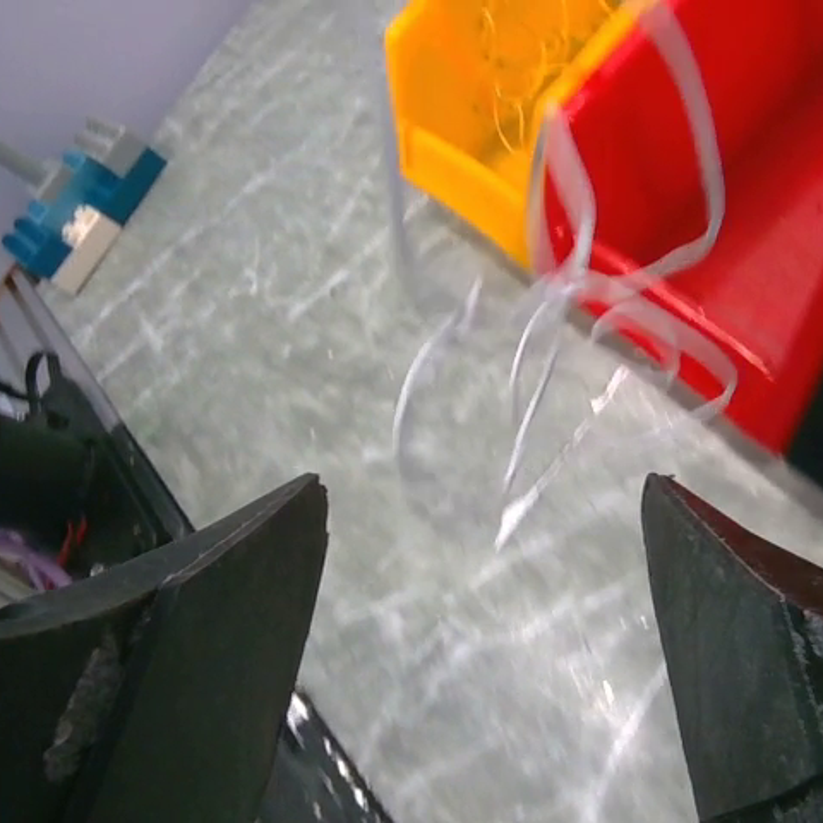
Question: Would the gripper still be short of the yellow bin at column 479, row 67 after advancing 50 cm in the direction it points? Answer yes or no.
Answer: No

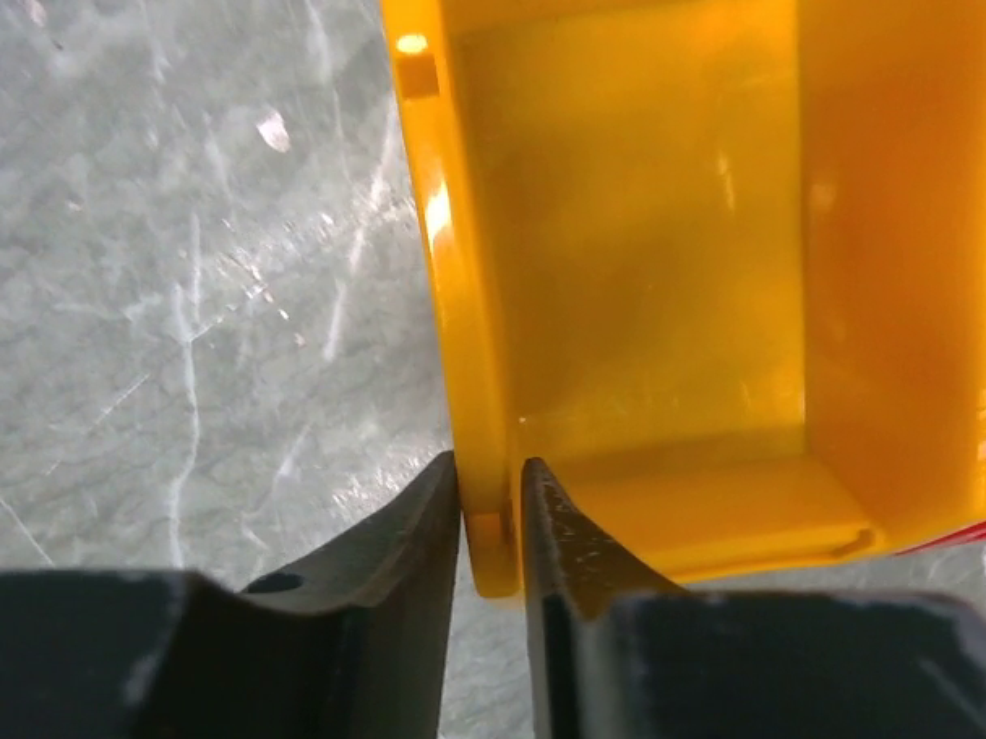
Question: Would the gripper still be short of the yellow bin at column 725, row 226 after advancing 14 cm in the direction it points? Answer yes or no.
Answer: No

